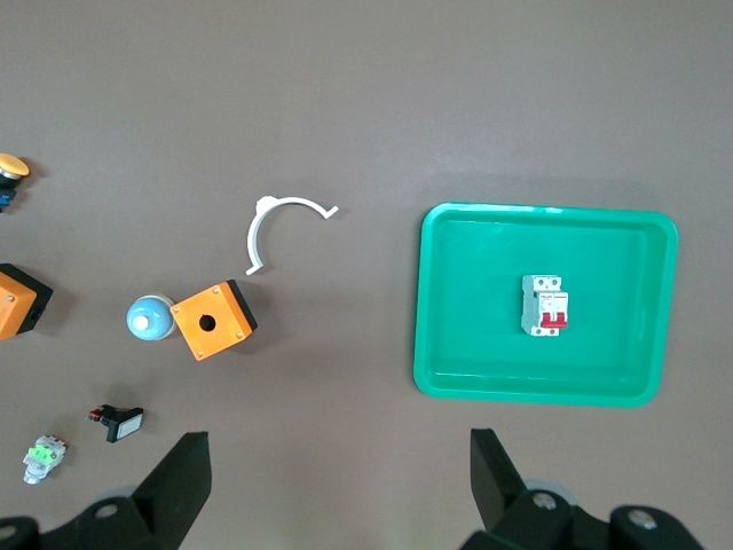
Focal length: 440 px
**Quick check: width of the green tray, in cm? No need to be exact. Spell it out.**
thirty-three centimetres

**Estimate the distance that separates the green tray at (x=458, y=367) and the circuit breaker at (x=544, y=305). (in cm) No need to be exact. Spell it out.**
fifteen centimetres

